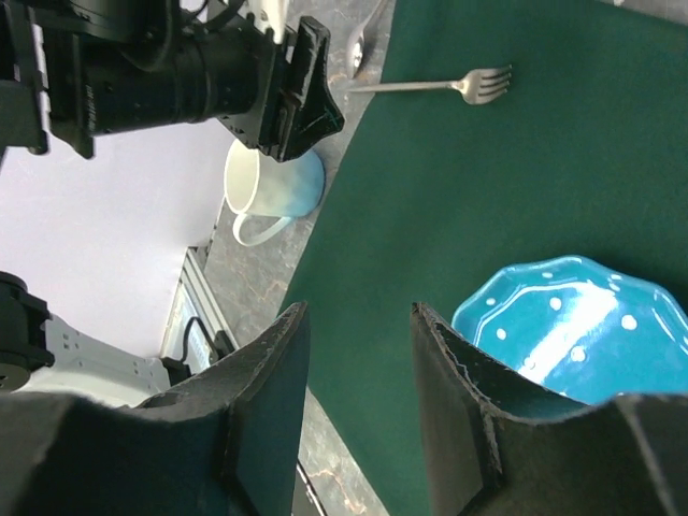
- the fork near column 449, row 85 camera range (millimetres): 384
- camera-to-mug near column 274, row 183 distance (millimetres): 503
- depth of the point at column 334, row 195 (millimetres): 509
